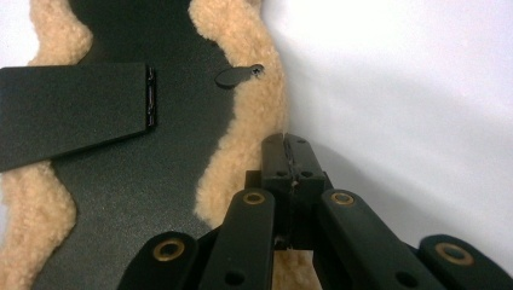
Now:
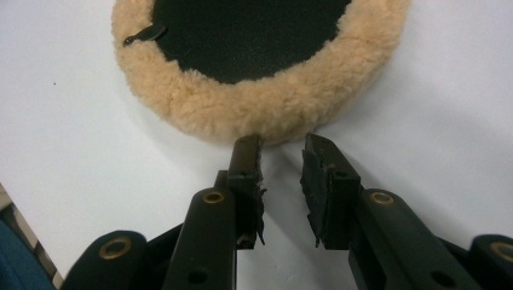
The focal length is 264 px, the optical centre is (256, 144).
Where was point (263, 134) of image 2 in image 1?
moved
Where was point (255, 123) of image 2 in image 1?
moved
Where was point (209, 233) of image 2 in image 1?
on the gripper
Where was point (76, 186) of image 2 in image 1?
out of view
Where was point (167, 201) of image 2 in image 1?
out of view
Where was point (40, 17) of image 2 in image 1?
out of view
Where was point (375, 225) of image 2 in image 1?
on the gripper
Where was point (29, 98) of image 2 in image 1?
out of view
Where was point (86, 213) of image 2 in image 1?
out of view
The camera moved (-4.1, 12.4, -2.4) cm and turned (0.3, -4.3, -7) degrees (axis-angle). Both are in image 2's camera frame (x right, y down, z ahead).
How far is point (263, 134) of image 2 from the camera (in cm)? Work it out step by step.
Same point in image 1: it moved, so can't triangulate
Depth by eye ≈ 9.7 cm
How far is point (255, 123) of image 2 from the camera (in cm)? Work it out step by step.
Same point in image 1: it moved, so can't triangulate
Depth by eye ≈ 9.5 cm
